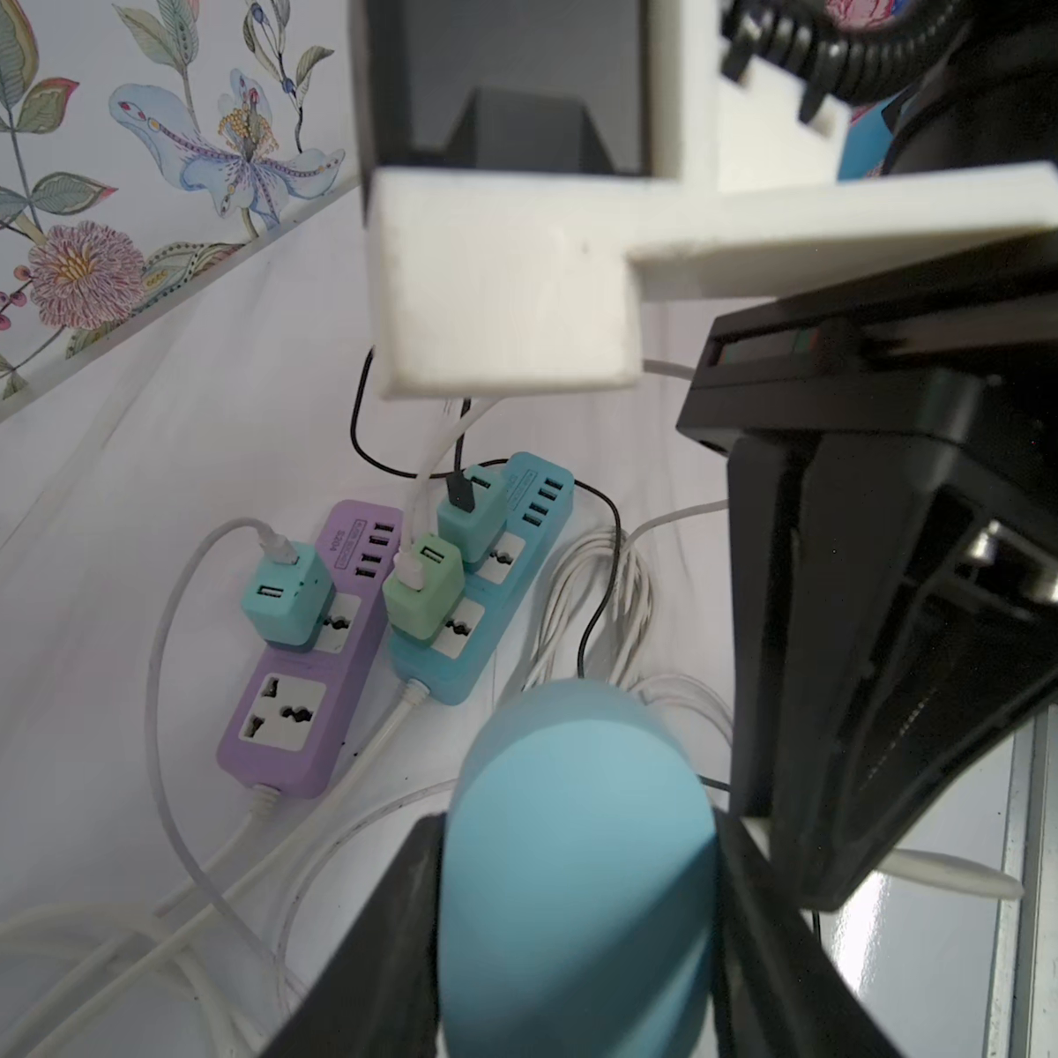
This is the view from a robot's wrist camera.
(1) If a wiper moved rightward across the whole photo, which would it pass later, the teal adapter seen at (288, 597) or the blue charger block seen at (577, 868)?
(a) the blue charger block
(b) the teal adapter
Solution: a
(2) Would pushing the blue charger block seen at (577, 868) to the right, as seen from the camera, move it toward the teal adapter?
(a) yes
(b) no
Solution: b
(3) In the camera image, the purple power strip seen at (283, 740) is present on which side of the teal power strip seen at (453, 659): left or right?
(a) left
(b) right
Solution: a
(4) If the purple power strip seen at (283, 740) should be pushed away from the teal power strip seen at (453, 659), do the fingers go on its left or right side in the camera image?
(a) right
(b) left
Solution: a
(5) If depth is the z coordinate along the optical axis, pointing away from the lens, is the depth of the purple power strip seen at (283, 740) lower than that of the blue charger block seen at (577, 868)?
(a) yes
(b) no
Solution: b
